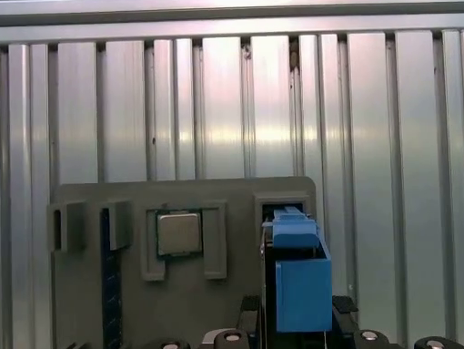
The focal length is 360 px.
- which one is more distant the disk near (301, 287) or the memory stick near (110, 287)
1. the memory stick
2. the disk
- 1.
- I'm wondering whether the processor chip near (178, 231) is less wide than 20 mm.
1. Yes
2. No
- 2.
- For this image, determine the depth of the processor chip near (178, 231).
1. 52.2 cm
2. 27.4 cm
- 2.
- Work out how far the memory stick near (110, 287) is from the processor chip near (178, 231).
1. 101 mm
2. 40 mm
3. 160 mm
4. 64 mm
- 4.
